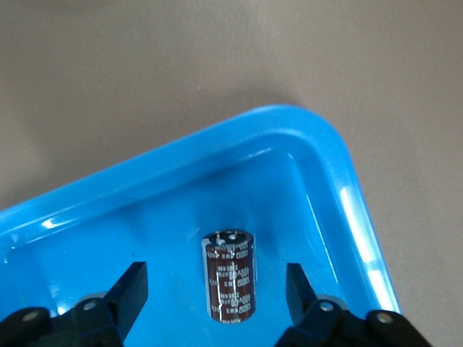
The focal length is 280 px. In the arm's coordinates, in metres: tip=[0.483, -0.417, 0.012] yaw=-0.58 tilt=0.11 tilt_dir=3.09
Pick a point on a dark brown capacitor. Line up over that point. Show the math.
Dark brown capacitor: pixel (230, 275)
Where the gripper would land: (216, 282)
Error right in the image: about 0.010 m
Error up in the image: about 0.010 m
Image right, in the arm's axes = (cos(yaw), sin(yaw)) = (cos(-0.58), sin(-0.58)) = (0.836, -0.548)
Image up, in the arm's axes = (-sin(yaw), cos(yaw)) = (0.548, 0.836)
Move = error right * image right + error up * image up = 0.010 * (0.836, -0.548) + 0.010 * (0.548, 0.836) = (0.014, 0.003) m
Goal = tip + move = (0.483, -0.417) + (0.014, 0.003) = (0.497, -0.414) m
Distance to move = sqrt(0.014^2 + 0.003^2) = 0.014 m
Lined up to begin with (within 0.02 m)? 0.014 < 0.02, so yes
